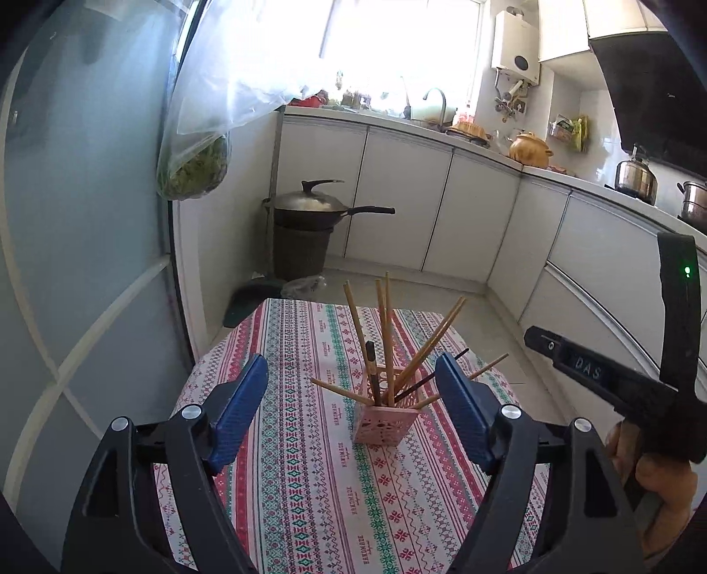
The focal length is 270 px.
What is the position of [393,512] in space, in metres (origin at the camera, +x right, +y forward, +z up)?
(0.049, 0.251, -0.279)

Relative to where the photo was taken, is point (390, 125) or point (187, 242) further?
point (390, 125)

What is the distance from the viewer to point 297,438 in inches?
13.11

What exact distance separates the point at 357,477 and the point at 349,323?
33.9 centimetres

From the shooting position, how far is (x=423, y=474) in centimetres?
30.6

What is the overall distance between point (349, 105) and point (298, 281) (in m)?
1.287

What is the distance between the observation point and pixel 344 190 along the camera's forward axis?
117.6 cm

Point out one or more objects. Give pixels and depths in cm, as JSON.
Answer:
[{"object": "pink perforated holder", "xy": [384, 424], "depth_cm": 31.4}, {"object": "patterned tablecloth", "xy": [309, 485], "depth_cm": 27.3}, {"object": "lidded wok", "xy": [309, 207], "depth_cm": 92.8}]

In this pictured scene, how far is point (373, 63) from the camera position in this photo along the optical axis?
1343mm

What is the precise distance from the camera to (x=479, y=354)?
3.246ft

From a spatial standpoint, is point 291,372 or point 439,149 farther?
point 439,149

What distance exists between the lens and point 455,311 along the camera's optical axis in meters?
0.341

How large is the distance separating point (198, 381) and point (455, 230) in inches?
49.28

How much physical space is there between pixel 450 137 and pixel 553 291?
0.797 meters

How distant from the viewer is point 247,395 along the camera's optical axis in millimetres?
91

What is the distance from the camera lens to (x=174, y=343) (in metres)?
0.398

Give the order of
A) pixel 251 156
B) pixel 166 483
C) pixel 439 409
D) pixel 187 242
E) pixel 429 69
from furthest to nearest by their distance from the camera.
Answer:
pixel 429 69 > pixel 251 156 > pixel 439 409 > pixel 187 242 > pixel 166 483

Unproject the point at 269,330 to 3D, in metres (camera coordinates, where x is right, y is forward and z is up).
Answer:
(-0.169, 0.527, -0.084)
